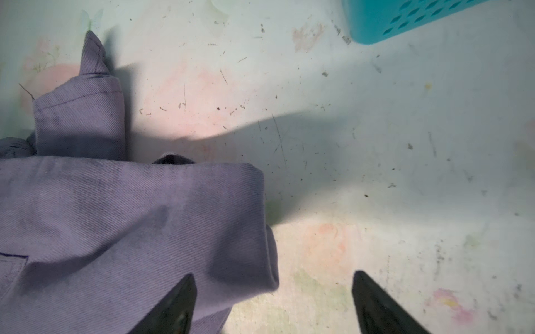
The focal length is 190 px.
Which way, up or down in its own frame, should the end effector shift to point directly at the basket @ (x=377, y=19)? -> up
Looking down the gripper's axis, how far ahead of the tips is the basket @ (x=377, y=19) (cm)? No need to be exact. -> 9
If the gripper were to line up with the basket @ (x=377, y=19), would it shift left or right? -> right
